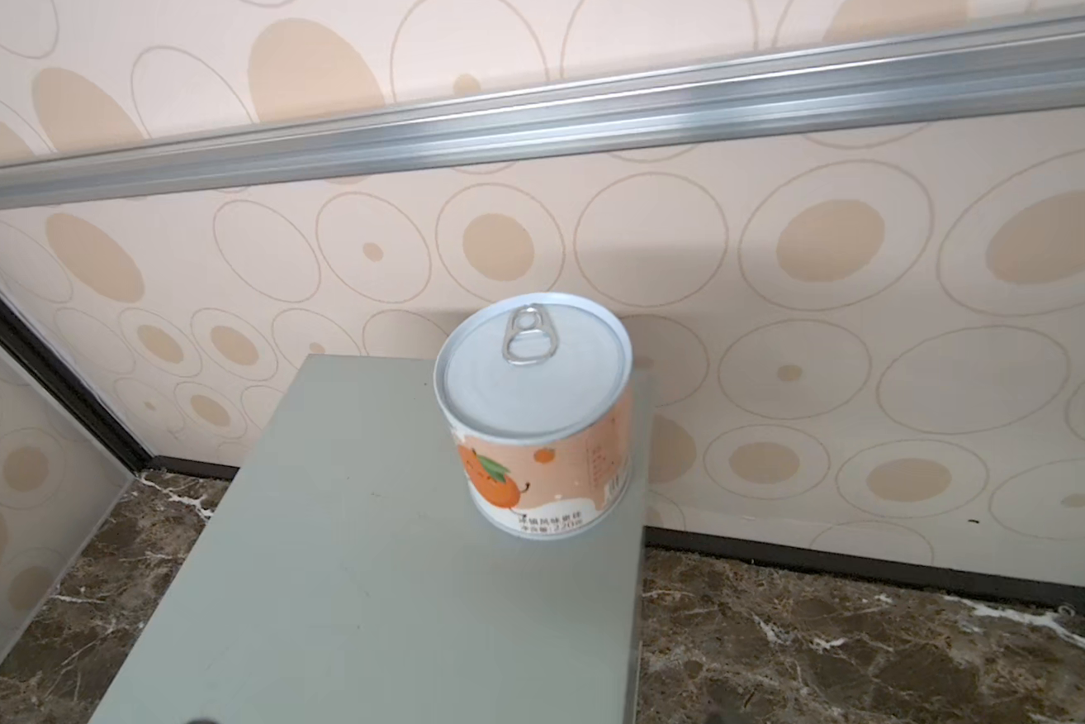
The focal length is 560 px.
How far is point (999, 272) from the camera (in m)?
0.342
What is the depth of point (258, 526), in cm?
27.4
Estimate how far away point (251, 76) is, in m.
0.389
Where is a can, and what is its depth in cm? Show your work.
Pixel: (537, 358)
Edges: (445, 415), (630, 415)
Apparent size = 630 - 445 = 185 px
True size ≈ 6.7 cm
Depth = focal length * true size / apparent size = 560 * 6.7 / 185 = 20.3 cm
